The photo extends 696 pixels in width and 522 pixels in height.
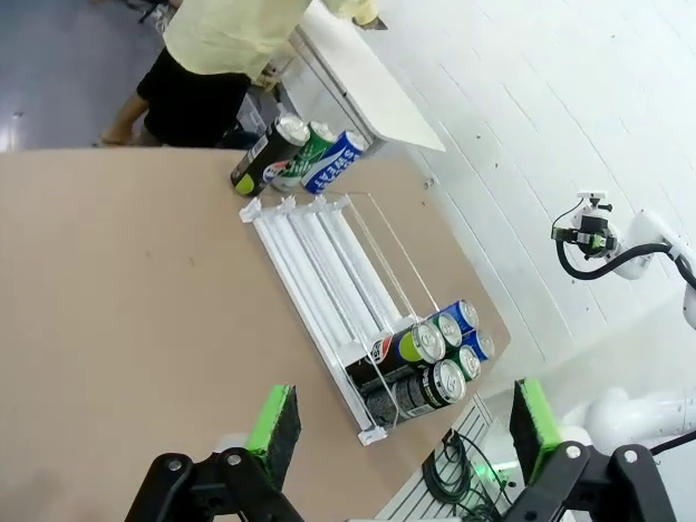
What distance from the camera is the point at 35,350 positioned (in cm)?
29.4

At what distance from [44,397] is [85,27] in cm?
240.2

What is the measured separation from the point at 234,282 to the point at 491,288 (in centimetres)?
171.6

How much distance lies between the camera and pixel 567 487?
7.3 cm

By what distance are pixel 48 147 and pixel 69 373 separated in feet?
4.882

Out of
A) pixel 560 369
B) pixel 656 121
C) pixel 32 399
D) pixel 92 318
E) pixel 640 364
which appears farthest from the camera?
pixel 560 369

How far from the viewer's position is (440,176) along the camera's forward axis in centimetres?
205.1

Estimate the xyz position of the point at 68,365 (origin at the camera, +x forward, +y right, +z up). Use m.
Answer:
(0.313, -0.268, -0.100)

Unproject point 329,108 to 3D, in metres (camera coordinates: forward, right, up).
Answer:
(2.355, -0.111, 0.931)

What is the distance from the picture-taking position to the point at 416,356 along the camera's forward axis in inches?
18.51

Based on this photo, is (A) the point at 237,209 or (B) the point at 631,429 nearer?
(A) the point at 237,209

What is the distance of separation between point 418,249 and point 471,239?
1.193 meters

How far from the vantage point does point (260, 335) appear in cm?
49.9

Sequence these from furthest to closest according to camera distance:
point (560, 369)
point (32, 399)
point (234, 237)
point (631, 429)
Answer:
point (560, 369), point (631, 429), point (234, 237), point (32, 399)

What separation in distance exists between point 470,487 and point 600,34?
1.947 m

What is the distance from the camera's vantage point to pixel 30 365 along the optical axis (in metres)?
0.284

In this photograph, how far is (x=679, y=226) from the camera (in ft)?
4.444

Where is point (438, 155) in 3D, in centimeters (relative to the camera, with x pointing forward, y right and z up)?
(202.9, 47.5, 55.0)

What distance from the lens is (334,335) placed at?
0.580 metres

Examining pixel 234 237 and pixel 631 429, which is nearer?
pixel 234 237

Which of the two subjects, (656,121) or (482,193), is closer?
(656,121)

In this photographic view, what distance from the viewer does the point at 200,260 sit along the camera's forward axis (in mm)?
490

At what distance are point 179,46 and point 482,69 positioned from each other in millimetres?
1497
